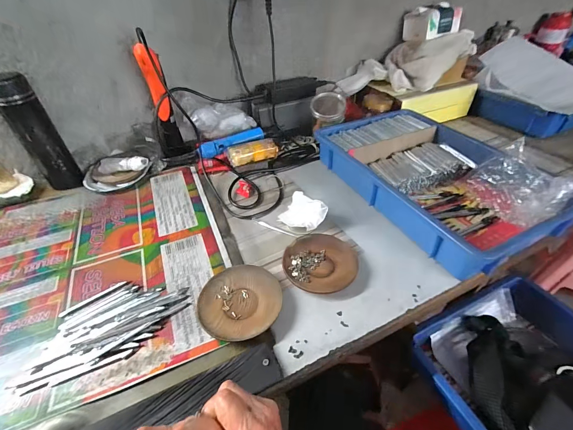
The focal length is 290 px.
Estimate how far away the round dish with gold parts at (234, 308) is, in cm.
41.1
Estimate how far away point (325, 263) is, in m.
0.454
